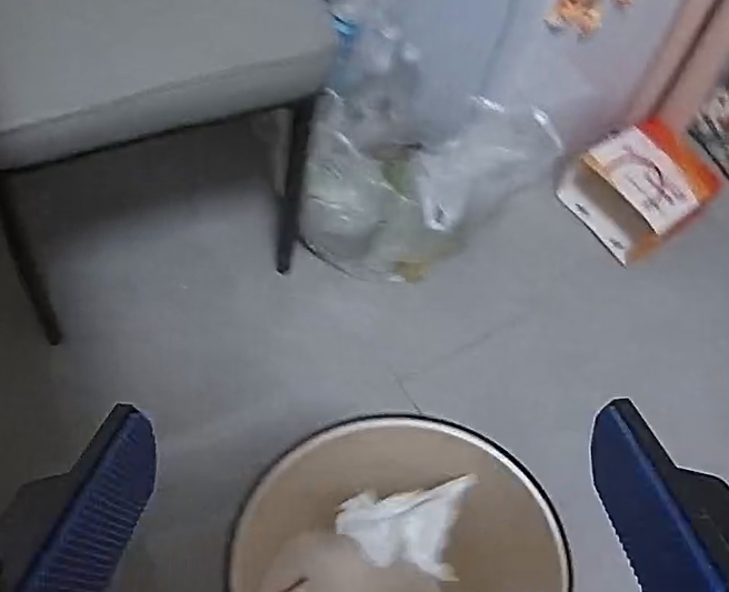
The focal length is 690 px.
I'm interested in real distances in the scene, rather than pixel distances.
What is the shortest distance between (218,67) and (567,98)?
2.140 ft

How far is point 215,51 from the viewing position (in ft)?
2.16

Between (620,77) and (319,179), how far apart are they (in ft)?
1.99

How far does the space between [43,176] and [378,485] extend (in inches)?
31.69

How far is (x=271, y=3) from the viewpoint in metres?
0.71

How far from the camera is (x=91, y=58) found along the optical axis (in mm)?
622

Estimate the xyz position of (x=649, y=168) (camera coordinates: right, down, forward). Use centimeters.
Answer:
(52.9, -23.0, 117.6)

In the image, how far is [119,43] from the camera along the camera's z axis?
64.0 cm

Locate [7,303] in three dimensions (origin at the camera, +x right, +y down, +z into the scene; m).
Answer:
(-0.534, 0.021, 0.927)

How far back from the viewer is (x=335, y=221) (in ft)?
3.19

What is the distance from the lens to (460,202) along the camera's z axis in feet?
2.94

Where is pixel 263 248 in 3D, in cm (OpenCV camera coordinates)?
(-15.8, -7.4, 106.7)

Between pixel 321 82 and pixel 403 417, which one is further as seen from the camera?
pixel 321 82

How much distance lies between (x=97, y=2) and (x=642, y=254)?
1000 millimetres

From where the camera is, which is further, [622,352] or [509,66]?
[622,352]

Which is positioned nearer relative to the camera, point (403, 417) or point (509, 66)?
point (403, 417)

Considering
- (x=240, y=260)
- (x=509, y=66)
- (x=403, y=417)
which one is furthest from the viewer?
(x=240, y=260)

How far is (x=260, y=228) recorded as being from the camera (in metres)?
1.08

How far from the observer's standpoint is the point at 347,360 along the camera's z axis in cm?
99.4

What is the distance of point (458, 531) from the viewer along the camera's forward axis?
1.944 ft

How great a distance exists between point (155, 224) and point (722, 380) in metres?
1.01

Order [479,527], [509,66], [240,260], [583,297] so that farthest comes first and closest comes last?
[583,297] > [240,260] > [509,66] > [479,527]

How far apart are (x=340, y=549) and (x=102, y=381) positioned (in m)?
0.44
